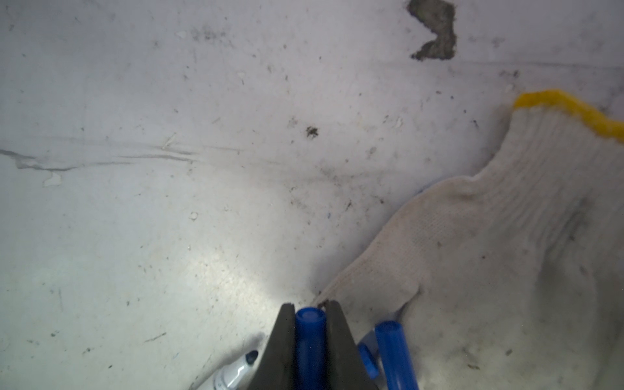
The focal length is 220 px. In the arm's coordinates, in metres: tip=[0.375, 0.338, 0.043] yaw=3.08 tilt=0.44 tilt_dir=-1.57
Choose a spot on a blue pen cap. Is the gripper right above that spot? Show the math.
Blue pen cap: pixel (309, 337)
Spot straight below the gripper: (305, 313)
Gap right in the picture ≈ 0.002 m
Gap up in the picture ≈ 0.001 m
Picture right, in the arm's axes = (cos(yaw), sin(yaw)) = (cos(3.08), sin(3.08)) = (-0.998, 0.062)
Picture up, in the arm's axes = (-sin(yaw), cos(yaw)) = (-0.062, -0.998)
Move = gap right × picture right + gap up × picture up = 0.002 × (-0.998, 0.062) + 0.001 × (-0.062, -0.998) = (-0.002, -0.001) m
Goal = tip + move = (0.375, 0.338) + (-0.002, -0.001) = (0.373, 0.337) m
Length of the move = √((-0.002)² + (-0.001)²) = 0.002 m
Lined up (within 0.02 m)? 0.002 < 0.02, so yes
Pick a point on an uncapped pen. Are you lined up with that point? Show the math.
Uncapped pen: pixel (236, 371)
Spot straight below the gripper: (305, 313)
Gap right in the picture ≈ -0.035 m
Gap up in the picture ≈ -0.035 m
Picture right, in the arm's axes = (cos(yaw), sin(yaw)) = (cos(3.08), sin(3.08)) = (-0.998, 0.062)
Picture up, in the arm's axes = (-sin(yaw), cos(yaw)) = (-0.062, -0.998)
Move = gap right × picture right + gap up × picture up = -0.035 × (-0.998, 0.062) + (-0.035) × (-0.062, -0.998) = (0.037, 0.033) m
Goal = tip + move = (0.375, 0.338) + (0.037, 0.033) = (0.412, 0.371) m
Length of the move = √(0.037² + 0.033²) = 0.050 m
Lined up (within 0.02 m)? 0.050 ≥ 0.02, so no
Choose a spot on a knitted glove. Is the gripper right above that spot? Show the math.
Knitted glove: pixel (489, 270)
Spot straight below the gripper: (305, 313)
Gap right in the picture ≈ 0.086 m
Gap up in the picture ≈ 0.014 m
Picture right, in the arm's axes = (cos(yaw), sin(yaw)) = (cos(3.08), sin(3.08)) = (-0.998, 0.062)
Picture up, in the arm's axes = (-sin(yaw), cos(yaw)) = (-0.062, -0.998)
Move = gap right × picture right + gap up × picture up = 0.086 × (-0.998, 0.062) + 0.014 × (-0.062, -0.998) = (-0.087, -0.009) m
Goal = tip + move = (0.375, 0.338) + (-0.087, -0.009) = (0.288, 0.329) m
Length of the move = √((-0.087)² + (-0.009)²) = 0.087 m
Lined up (within 0.02 m)? 0.087 ≥ 0.02, so no
